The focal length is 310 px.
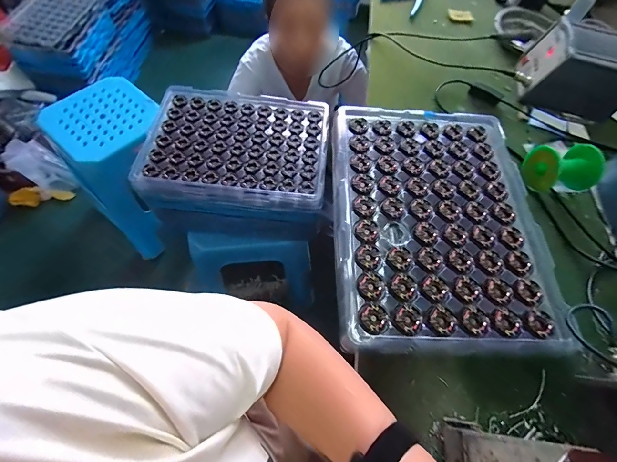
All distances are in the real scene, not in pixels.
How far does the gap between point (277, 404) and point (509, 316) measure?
28.5cm

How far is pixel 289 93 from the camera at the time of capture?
922 millimetres

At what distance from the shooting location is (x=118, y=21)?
149.4cm

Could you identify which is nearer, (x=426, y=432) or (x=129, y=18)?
(x=426, y=432)

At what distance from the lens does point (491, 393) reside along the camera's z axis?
1.141 feet

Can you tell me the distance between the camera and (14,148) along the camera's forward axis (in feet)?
4.10

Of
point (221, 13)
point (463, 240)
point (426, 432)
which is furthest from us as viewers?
point (221, 13)

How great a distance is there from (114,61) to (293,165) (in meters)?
1.44

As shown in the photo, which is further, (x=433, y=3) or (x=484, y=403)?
(x=433, y=3)

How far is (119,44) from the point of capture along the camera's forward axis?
1520 mm

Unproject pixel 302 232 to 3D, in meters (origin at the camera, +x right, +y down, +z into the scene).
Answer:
(-0.014, 0.003, 0.714)

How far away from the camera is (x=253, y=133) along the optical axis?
2.192 feet

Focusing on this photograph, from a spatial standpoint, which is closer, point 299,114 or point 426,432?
point 426,432

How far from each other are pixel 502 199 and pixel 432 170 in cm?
10.7

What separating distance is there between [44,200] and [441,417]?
1.58 m

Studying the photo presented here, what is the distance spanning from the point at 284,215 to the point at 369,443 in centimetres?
46.3

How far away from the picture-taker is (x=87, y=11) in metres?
1.35

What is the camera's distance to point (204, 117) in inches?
26.65

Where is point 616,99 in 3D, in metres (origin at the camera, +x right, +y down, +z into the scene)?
(0.556, -0.237, 0.555)

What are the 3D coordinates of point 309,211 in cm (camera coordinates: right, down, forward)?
(0.2, -4.0, 62.4)

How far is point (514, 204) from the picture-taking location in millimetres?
442

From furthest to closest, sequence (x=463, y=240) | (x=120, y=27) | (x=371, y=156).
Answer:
1. (x=120, y=27)
2. (x=371, y=156)
3. (x=463, y=240)

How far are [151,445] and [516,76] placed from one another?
76.0cm
